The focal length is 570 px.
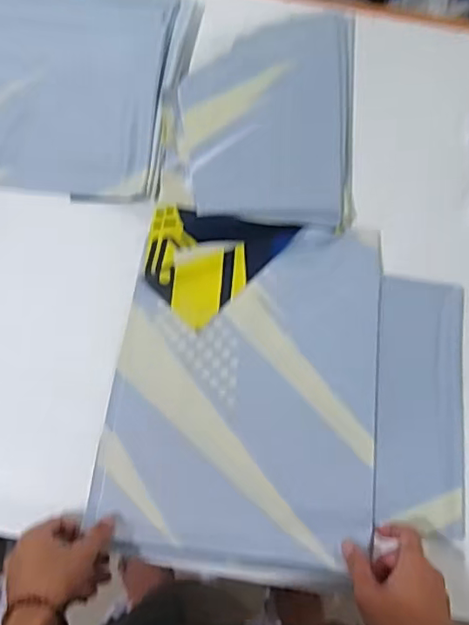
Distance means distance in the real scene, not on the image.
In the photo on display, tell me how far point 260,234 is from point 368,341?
0.181m

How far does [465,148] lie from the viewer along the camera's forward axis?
760 mm

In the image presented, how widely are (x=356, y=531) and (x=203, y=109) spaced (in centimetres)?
53.4

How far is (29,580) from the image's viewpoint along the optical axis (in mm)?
516

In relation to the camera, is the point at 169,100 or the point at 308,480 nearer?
the point at 308,480

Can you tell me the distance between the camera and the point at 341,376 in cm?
67.3

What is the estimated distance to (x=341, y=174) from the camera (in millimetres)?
712

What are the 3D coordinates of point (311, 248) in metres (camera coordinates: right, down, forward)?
(0.095, -0.079, 0.705)

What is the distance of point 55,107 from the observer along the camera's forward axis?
726 mm

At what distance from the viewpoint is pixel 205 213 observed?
0.690 meters

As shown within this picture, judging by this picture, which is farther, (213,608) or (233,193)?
(213,608)

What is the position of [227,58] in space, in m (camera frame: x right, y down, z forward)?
(-0.009, -0.347, 0.761)

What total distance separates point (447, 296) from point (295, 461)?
0.877 ft

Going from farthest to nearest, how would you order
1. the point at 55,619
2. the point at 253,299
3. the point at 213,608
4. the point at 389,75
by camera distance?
the point at 213,608, the point at 389,75, the point at 253,299, the point at 55,619

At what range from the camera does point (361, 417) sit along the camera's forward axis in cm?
66.2

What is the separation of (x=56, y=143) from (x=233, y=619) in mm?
1087

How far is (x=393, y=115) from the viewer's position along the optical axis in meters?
0.765

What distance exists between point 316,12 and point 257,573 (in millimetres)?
738

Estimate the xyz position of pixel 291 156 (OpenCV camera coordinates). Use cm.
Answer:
(7.0, -19.3, 69.6)

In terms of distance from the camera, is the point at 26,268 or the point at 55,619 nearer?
the point at 55,619

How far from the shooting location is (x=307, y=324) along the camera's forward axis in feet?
2.244

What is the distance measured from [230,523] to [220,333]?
204 mm

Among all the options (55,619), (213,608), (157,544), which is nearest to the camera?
(55,619)
